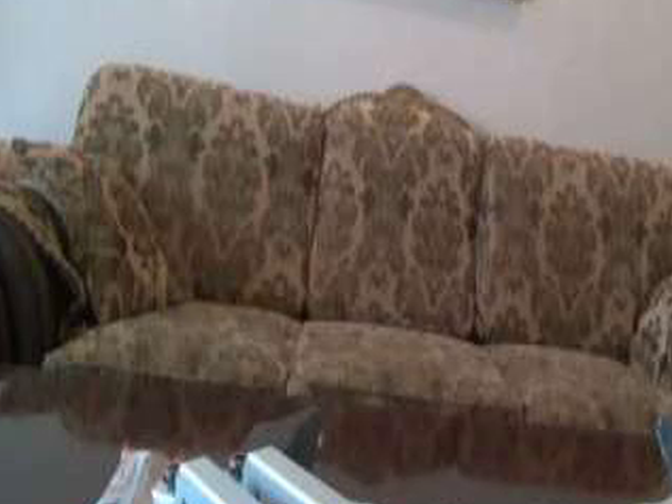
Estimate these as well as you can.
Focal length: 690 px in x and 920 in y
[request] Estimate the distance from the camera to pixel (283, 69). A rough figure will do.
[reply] ~2.5 m
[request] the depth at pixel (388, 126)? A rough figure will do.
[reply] ~2.3 m
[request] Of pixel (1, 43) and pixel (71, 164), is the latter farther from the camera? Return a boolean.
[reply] false
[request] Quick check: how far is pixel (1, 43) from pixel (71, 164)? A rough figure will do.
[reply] ~0.9 m
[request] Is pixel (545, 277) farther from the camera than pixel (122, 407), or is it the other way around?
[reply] pixel (545, 277)
